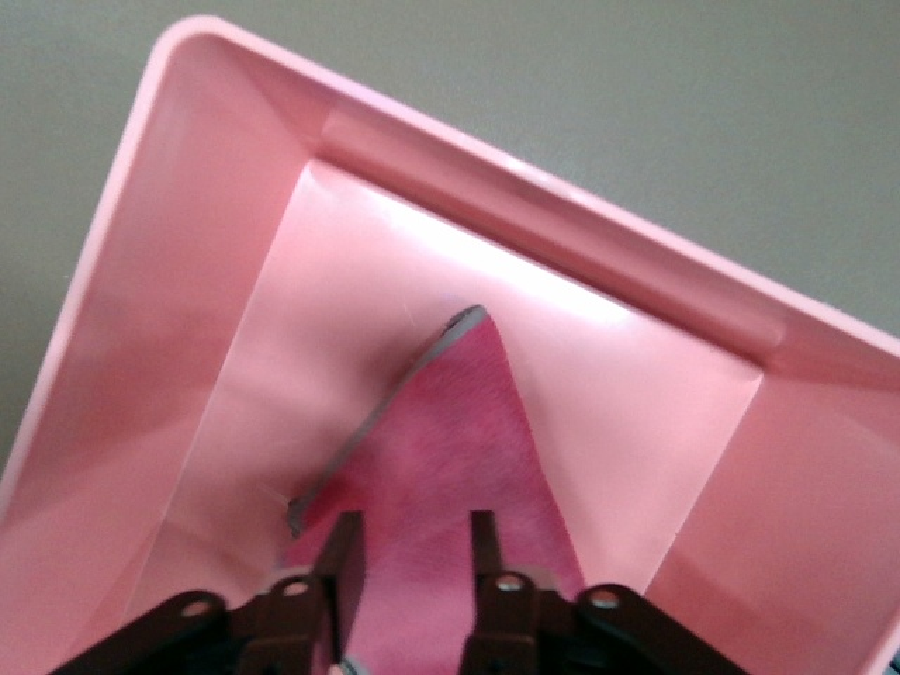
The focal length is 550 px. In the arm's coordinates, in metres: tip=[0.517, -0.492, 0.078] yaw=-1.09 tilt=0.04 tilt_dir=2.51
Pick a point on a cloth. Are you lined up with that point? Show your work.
Cloth: at (445, 450)
Going straight down, the gripper lands at: (431, 460)
Error right in the image ≈ 0.006 m
Error up in the image ≈ 0.005 m
Image right, in the arm's axes = (cos(yaw), sin(yaw)) = (cos(-1.09), sin(-1.09)) = (0.462, -0.887)
Image up, in the arm's axes = (-sin(yaw), cos(yaw)) = (0.887, 0.462)
Move = error right * image right + error up * image up = 0.006 * (0.462, -0.887) + 0.005 * (0.887, 0.462) = (0.007, -0.003) m
Goal = tip + move = (0.517, -0.492) + (0.007, -0.003) = (0.524, -0.495) m
Distance to move = sqrt(0.007^2 + (-0.003)^2) = 0.008 m
Lined up (within 0.02 m)? 0.008 < 0.02, so yes
